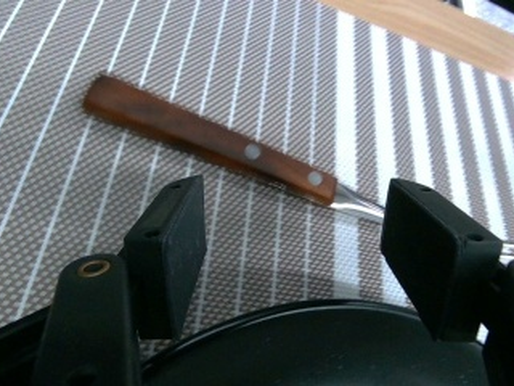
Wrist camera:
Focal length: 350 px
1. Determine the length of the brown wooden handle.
10.0 cm.
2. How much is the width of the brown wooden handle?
1.4 cm.
